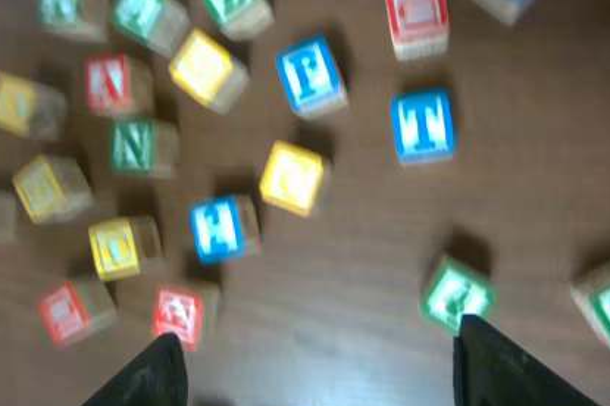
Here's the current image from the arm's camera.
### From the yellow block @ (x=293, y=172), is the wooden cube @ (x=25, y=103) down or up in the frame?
up

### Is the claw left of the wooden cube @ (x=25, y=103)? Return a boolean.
False

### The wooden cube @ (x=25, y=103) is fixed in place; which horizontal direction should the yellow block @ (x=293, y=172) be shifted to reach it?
left

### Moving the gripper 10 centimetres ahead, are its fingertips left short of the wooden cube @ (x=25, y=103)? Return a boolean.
True

